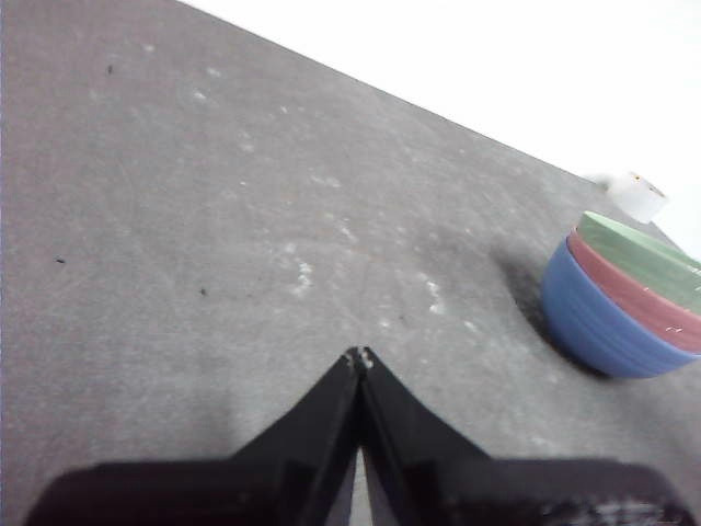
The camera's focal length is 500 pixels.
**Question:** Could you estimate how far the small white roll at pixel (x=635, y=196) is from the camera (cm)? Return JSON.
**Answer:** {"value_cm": 103.6}

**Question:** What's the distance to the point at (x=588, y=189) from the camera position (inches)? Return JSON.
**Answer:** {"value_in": 41.3}

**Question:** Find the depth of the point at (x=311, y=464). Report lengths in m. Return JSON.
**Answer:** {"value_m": 0.076}

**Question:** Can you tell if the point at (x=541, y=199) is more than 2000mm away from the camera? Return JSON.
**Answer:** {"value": false}

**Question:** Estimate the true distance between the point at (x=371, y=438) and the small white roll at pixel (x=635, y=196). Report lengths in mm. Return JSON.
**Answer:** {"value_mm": 1110}

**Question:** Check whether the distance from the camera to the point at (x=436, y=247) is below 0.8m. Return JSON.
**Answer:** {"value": true}

